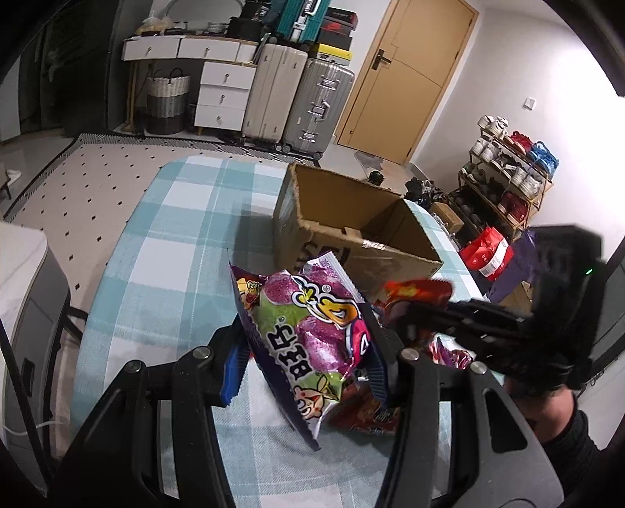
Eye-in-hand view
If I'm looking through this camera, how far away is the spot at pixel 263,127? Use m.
Depth: 1.896 metres.
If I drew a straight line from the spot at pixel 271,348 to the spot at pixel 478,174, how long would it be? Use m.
Straight line: 2.340 metres.
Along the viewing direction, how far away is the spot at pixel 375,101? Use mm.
Somewhere near 2242 millimetres.
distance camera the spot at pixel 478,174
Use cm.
Its depth is about 168.8 centimetres.
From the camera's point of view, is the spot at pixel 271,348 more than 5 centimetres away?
Yes
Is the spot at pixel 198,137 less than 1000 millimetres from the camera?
No
